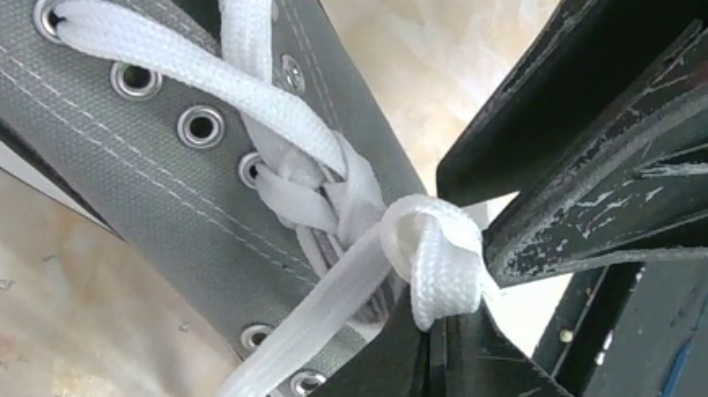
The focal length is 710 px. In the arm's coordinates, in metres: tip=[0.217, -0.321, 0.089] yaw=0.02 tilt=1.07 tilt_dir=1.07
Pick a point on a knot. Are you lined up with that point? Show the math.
Knot: at (428, 231)
Spot straight below the gripper: (268, 265)
Error right in the picture ≈ -0.018 m, ignoring height (the point only appears right of the landing spot because of the viewpoint)
Error up in the picture ≈ 0.014 m
Picture right, in the arm's axes = (cos(yaw), sin(yaw)) = (cos(0.02), sin(0.02)) = (1.000, 0.020)
Picture up, in the arm's axes = (-sin(yaw), cos(yaw)) = (-0.020, 1.000)
Move = error right × picture right + error up × picture up = -0.018 × (1.000, 0.020) + 0.014 × (-0.020, 1.000) = (-0.018, 0.014) m
New position = tip + move = (0.217, -0.321) + (-0.018, 0.014) = (0.199, -0.307) m
Distance to move = √((-0.018)² + 0.014²) = 0.023 m
Lined up (within 0.02 m)? 0.023 ≥ 0.02, so no
